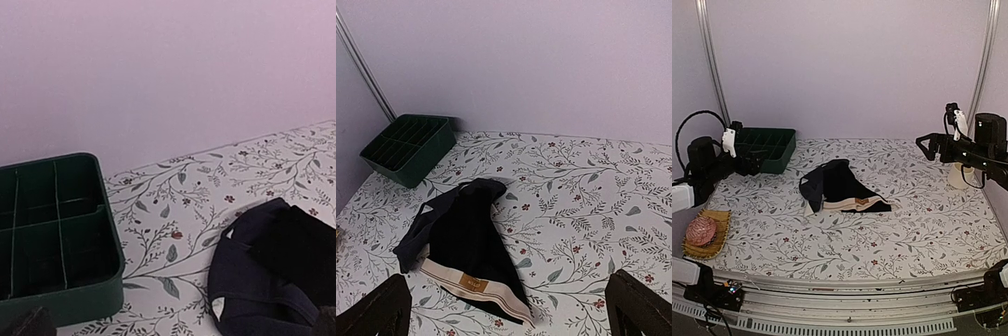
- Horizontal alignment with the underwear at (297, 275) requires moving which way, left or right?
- Right, judging by the image.
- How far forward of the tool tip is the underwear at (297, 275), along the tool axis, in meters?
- About 0.20 m.
